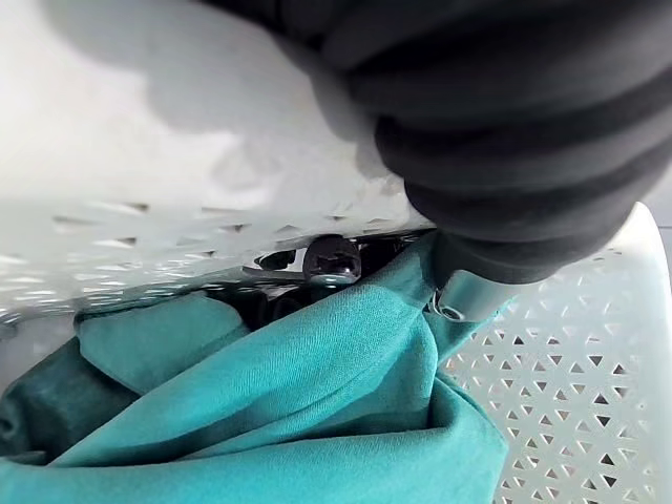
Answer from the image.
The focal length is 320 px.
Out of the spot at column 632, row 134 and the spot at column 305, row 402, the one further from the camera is the spot at column 305, row 402.
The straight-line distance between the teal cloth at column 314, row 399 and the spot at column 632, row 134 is 8.9 cm.
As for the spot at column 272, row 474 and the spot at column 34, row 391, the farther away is the spot at column 34, row 391.
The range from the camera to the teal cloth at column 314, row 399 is 9.2 cm.
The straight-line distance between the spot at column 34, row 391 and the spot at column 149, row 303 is 5.0 cm.
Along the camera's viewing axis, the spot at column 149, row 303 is 12.0 cm out.
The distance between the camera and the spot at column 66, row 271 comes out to 7.1 cm.
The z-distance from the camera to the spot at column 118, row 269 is 7.6 cm.
